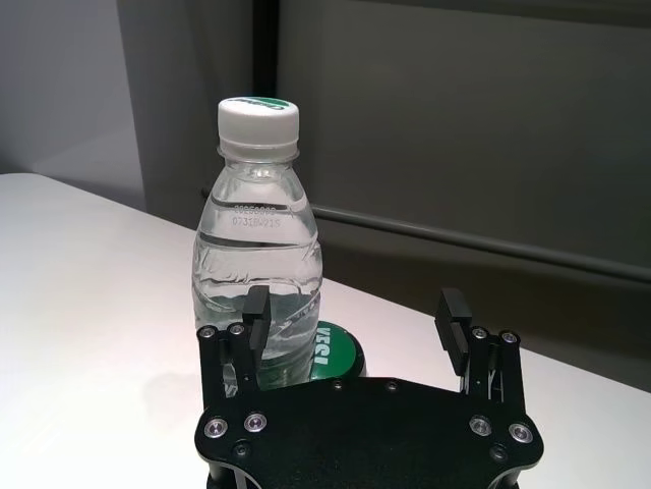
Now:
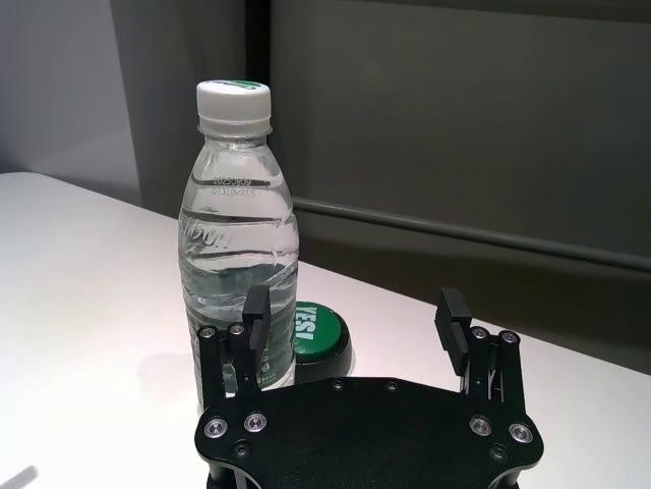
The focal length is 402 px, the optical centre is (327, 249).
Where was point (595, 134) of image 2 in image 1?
[606, 144]
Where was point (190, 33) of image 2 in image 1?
[197, 33]
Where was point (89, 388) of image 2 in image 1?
[91, 407]
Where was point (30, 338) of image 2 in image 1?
[30, 352]
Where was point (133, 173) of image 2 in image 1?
[137, 175]
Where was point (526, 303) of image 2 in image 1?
[531, 311]
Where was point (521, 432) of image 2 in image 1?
on the gripper
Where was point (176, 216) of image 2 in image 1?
[179, 219]
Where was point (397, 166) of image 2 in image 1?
[403, 171]
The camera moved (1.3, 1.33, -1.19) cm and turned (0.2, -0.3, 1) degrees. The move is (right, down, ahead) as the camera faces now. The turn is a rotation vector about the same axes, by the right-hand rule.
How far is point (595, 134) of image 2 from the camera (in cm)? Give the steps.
Same point in image 1: (606, 144)
Lens distortion: small
With the camera's turn undone = (606, 144) rotated by (-0.2, 0.3, -1) degrees = (607, 140)
Disparity in x = 607 - 595 = 12 px
Pixels from centre = 607 - 327 = 280 px
Depth = (focal length * move right - pixels from centre * move ahead) / disparity = (402 * 1.3 - 280 * (-1.19)) / 12 = (522.6 - (-333.2)) / 12 = 855.8 / 12 = 71.3 cm
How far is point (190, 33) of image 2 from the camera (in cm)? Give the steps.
Same point in image 1: (197, 33)
Lens distortion: small
With the camera's turn undone = (197, 33) rotated by (-0.2, 0.3, -1) degrees = (196, 37)
Disparity in x = 196 - 190 = 6 px, too small to triangulate
Depth: about 65.0 cm
